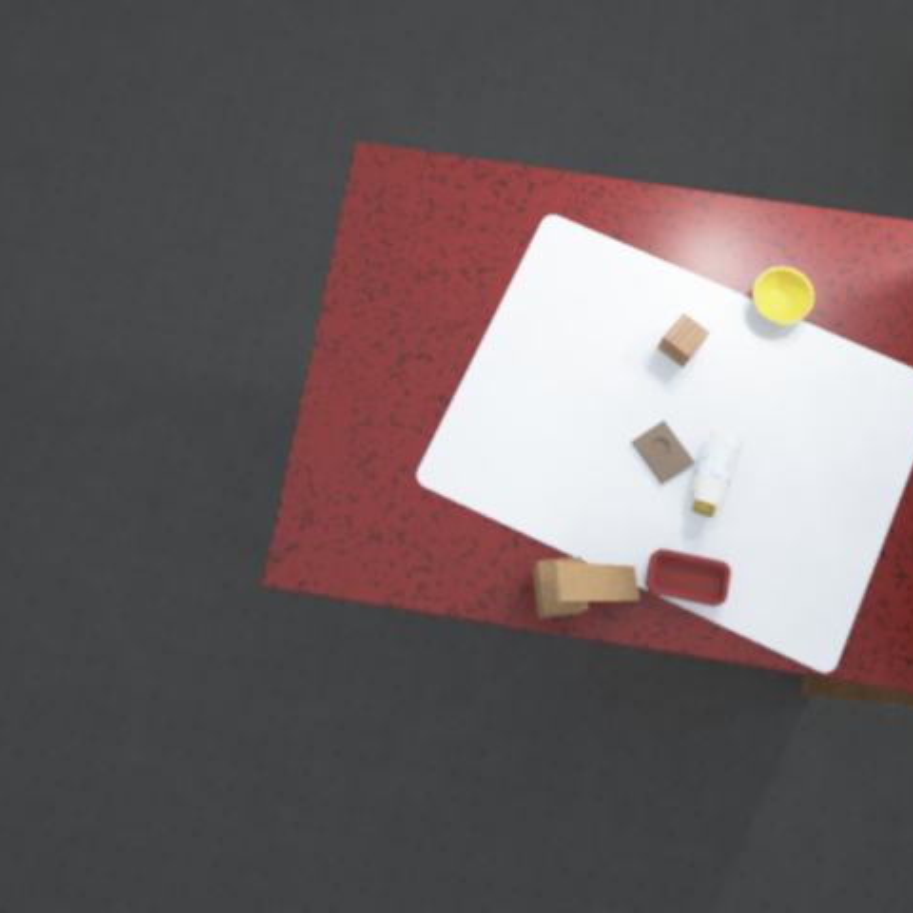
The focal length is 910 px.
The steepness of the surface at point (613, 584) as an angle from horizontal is 56°.
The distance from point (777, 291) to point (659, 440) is 11.2 in.
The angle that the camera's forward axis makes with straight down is 13°.
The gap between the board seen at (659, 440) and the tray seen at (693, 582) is 3.5 in.
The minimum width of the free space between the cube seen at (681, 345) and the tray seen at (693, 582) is 10.3 in.
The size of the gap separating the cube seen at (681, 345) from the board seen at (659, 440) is 3.3 in.
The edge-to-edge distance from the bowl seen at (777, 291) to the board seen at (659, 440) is 8.0 in.
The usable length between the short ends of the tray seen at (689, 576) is 3.6 in.
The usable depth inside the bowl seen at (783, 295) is 1.2 in.
